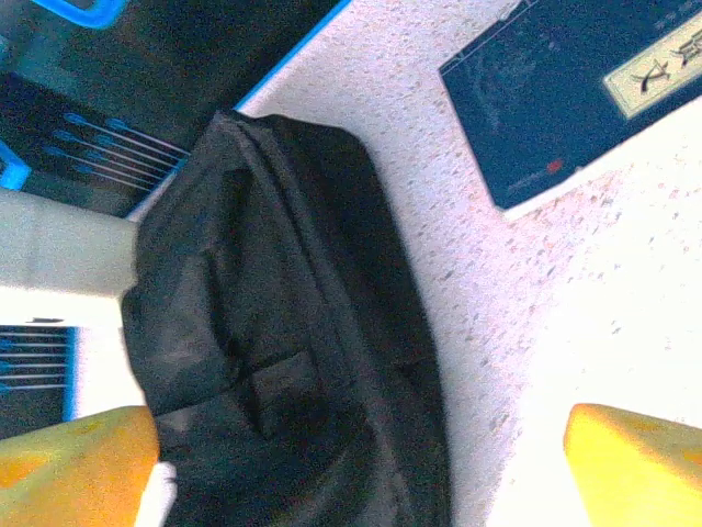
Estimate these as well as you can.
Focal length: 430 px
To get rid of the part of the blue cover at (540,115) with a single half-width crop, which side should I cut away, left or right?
right

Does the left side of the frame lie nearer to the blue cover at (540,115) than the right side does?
no

